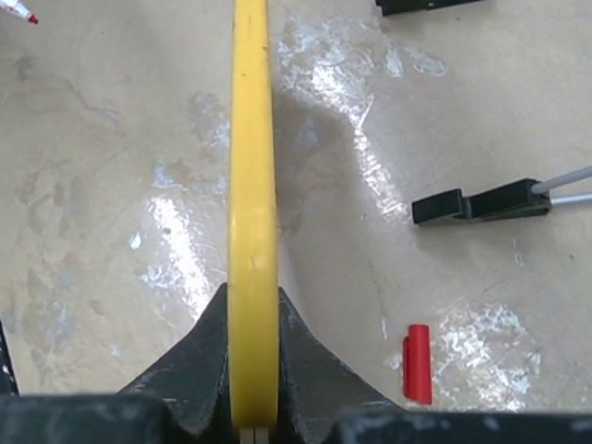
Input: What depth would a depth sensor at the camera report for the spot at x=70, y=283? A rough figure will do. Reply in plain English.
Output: It's about 0.38 m away.
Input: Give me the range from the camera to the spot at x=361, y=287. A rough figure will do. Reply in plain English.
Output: The spot at x=361, y=287 sits about 0.35 m away.
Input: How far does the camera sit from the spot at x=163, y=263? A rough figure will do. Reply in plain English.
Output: Close to 0.38 m.
